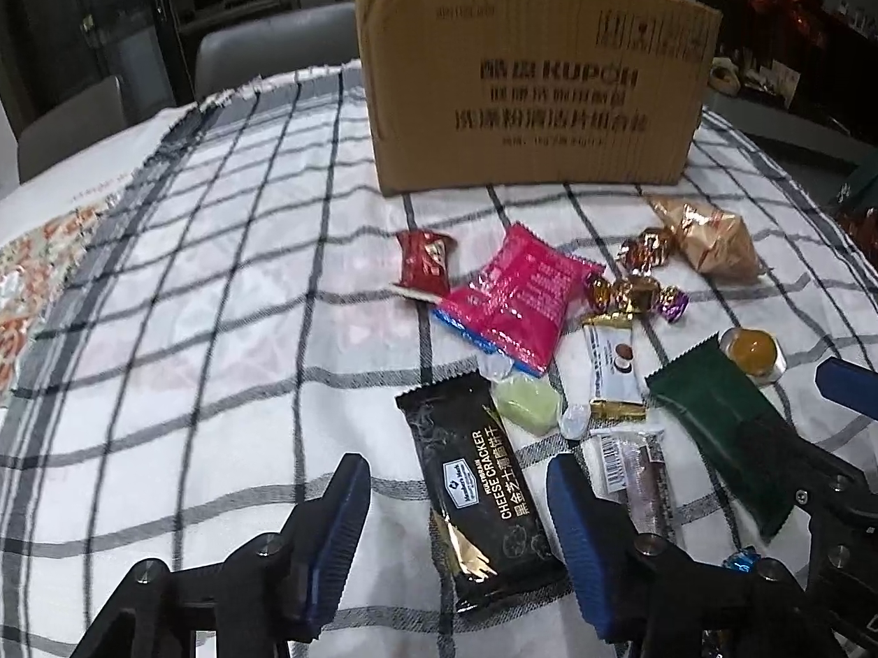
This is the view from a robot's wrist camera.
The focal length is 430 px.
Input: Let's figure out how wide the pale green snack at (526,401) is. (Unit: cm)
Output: approx. 2.9 cm
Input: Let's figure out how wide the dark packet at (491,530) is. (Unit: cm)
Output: approx. 3.5 cm
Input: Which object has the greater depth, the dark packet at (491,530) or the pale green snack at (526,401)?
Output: the pale green snack
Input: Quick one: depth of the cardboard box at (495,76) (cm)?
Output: approx. 21.3 cm
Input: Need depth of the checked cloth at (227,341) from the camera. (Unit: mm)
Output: approx. 206 mm
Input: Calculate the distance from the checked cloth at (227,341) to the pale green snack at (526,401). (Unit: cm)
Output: approx. 15.6 cm
